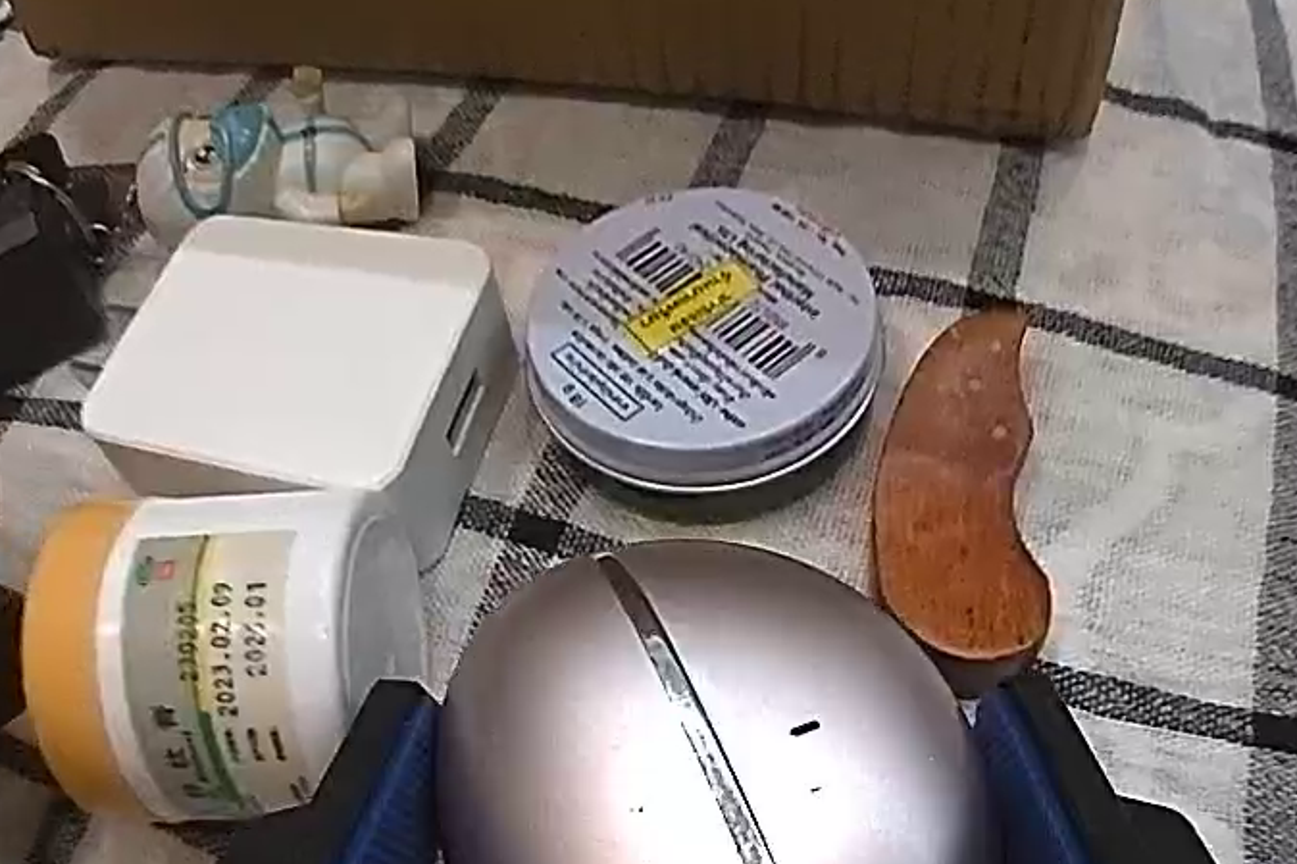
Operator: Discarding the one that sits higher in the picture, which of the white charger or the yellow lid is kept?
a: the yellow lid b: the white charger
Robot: a
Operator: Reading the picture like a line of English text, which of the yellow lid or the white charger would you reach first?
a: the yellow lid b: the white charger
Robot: a
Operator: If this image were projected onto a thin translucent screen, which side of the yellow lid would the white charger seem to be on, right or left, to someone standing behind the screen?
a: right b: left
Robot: b
